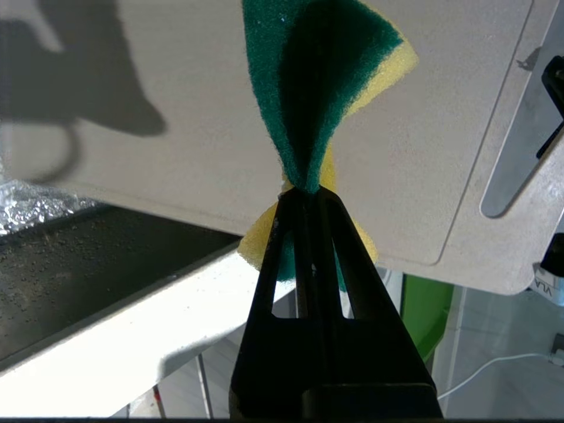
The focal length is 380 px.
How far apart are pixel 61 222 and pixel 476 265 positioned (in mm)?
458

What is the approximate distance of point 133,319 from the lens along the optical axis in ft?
1.106

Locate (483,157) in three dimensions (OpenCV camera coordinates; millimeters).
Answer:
(115, -31, 221)

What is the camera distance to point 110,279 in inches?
14.84

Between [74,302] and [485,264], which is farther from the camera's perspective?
[74,302]

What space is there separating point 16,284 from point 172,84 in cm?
27.5

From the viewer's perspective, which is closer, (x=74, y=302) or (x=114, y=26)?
(x=114, y=26)

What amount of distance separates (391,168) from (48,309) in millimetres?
315

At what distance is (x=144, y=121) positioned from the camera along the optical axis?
0.249 m

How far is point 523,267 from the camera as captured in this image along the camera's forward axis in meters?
0.235

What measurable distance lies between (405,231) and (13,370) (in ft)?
0.972

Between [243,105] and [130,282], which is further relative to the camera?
[130,282]

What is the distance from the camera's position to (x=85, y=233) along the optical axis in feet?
1.483

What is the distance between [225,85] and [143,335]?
24.1 centimetres

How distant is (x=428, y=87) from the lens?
0.214m

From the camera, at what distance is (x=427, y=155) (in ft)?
0.734

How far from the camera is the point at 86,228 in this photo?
46.3 centimetres

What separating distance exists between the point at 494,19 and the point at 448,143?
0.066 meters

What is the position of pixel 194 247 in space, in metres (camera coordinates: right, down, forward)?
(-0.099, 0.040, 0.429)

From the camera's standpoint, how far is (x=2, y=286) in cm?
36.4

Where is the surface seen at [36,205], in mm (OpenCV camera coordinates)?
(-294, -7, 452)
